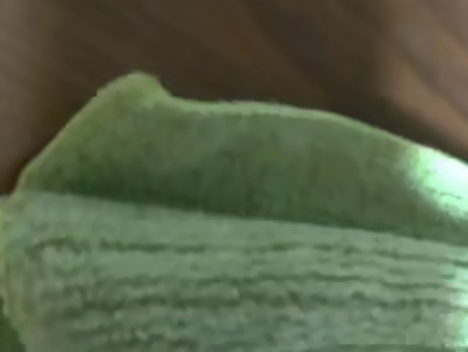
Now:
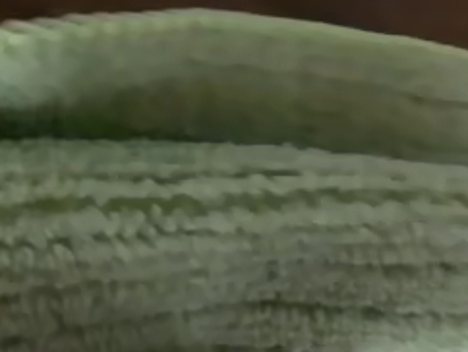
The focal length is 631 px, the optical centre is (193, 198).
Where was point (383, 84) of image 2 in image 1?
[392, 167]
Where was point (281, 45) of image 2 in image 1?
[337, 134]
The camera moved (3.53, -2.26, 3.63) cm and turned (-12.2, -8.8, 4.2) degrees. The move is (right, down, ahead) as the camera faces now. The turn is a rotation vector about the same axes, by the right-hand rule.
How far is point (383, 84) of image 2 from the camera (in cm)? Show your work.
Match in image 1: (392, 167)
Lens distortion: small
Without the rotation = (392, 167) rotated by (12.2, 8.8, -4.2) degrees = (507, 2)
Disparity in x = 507 - 383 = 124 px
Pixels from centre = 507 - 193 = 314 px
Depth = (focal length * move right - pixels from centre * move ahead) / disparity = (631 * 3.53 - 314 * 3.63) / 124 = (2227.43 - 1139.82) / 124 = 1087.61 / 124 = 8.8 cm
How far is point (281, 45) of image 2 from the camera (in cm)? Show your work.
Match in image 1: (337, 134)
Lens distortion: small
Without the rotation = (337, 134) rotated by (12.2, 8.8, -4.2) degrees = (443, -29)
Disparity in x = 443 - 281 = 162 px
Pixels from centre = 443 - 193 = 250 px
Depth = (focal length * move right - pixels from centre * move ahead) / disparity = (631 * 3.53 - 250 * 3.63) / 162 = (2227.43 - 907.5) / 162 = 1319.93 / 162 = 8.1 cm
